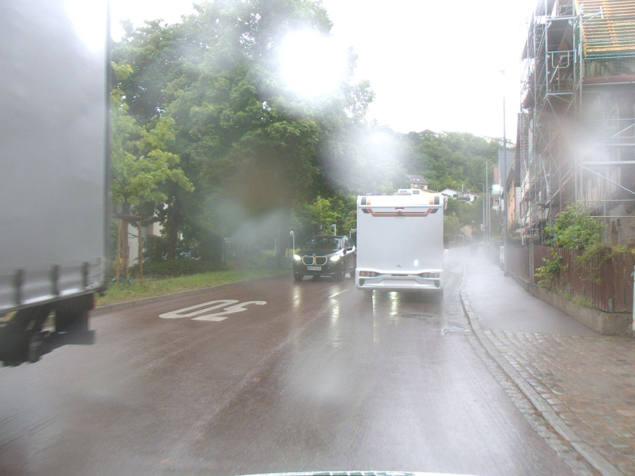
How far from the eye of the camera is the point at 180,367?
7.57 m

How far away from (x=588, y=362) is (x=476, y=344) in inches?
75.7

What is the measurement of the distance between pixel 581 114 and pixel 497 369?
14450 millimetres

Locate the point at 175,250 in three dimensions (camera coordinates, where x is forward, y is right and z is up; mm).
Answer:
(32996, -7269, -585)

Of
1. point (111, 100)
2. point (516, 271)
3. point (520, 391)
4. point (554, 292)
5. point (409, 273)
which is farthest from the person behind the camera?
point (516, 271)

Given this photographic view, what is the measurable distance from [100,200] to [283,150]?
18.5m

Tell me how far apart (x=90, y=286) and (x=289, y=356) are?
3593 millimetres

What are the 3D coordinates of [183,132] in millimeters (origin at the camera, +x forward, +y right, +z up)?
(25013, -5229, 3902)

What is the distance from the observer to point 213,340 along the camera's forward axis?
31.8ft

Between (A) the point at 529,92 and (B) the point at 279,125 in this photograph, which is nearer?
(B) the point at 279,125

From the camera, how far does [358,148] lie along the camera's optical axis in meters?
31.5

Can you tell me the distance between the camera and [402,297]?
1572cm

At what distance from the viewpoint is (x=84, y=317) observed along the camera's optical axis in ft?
20.7

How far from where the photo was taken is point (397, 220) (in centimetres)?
1583

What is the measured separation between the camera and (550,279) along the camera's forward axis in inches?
566

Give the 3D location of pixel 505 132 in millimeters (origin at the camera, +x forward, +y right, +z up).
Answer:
(26123, 7731, 4143)

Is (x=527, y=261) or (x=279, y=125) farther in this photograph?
(x=279, y=125)

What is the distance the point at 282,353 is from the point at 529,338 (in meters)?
4.04

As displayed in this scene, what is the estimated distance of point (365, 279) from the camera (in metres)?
15.9

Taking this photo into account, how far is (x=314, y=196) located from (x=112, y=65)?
3038cm

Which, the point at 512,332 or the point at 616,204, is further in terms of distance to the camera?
the point at 616,204

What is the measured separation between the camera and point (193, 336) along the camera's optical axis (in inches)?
396

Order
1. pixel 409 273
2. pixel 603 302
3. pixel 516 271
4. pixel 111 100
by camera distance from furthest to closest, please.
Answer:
1. pixel 516 271
2. pixel 409 273
3. pixel 603 302
4. pixel 111 100
